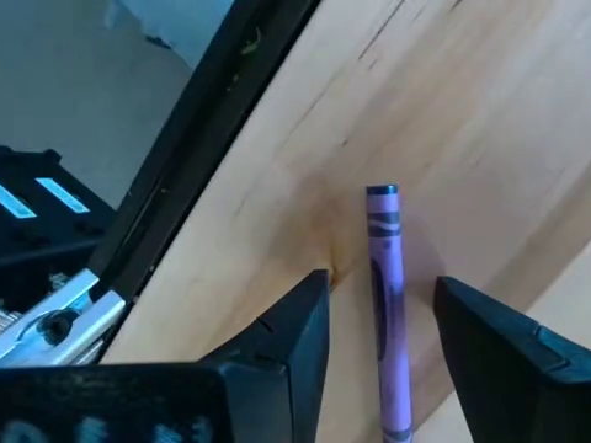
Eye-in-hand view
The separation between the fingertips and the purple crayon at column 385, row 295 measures 4 mm.
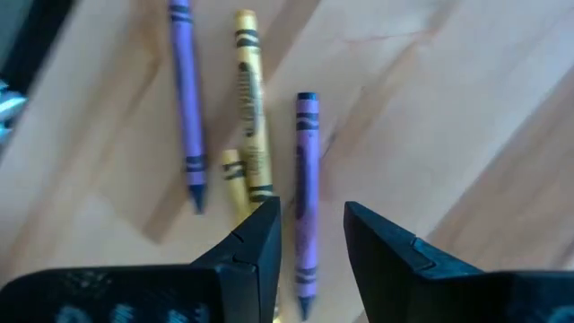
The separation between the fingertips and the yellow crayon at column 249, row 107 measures 50 mm.
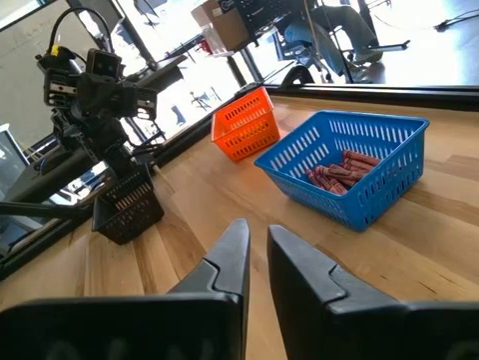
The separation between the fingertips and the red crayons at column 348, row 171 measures 269 mm.
